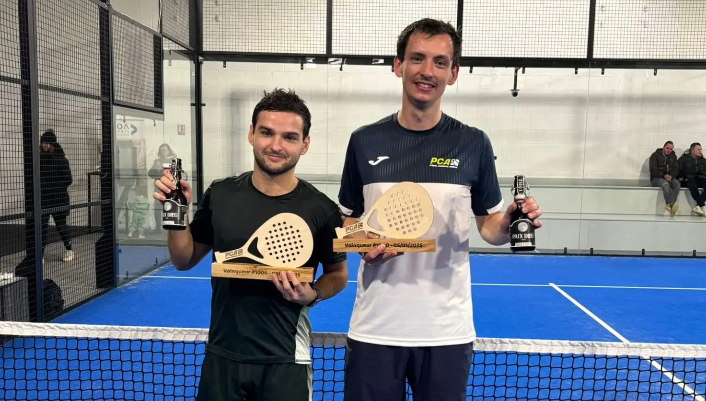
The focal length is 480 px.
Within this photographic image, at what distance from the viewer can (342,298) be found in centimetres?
579

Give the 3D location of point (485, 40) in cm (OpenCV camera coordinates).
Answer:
(246, -297, 880)

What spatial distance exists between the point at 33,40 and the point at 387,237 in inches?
176

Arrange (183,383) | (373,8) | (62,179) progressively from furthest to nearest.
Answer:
1. (373,8)
2. (62,179)
3. (183,383)

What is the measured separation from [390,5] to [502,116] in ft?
9.77

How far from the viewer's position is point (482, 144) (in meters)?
1.91

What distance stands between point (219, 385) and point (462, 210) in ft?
3.68

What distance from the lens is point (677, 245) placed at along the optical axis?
8.73 m

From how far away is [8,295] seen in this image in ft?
14.3

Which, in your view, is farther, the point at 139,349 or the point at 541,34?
the point at 541,34

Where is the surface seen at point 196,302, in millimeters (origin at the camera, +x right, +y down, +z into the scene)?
(-1827, 1190, 5547)

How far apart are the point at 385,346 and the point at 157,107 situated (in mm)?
6361

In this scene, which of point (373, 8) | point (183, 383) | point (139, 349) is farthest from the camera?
point (373, 8)

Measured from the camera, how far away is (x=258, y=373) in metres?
1.75

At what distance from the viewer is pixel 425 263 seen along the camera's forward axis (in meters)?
1.79

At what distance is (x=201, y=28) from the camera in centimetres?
848

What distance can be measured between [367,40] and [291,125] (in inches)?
293

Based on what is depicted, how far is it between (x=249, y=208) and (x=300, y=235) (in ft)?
0.83

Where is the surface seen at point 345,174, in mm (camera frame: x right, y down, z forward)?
(-30, -108, 1991)

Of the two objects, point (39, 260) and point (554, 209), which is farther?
point (554, 209)

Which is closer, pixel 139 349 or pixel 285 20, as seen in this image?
pixel 139 349

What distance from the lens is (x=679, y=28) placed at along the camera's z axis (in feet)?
29.2

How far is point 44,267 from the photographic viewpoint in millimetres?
5035
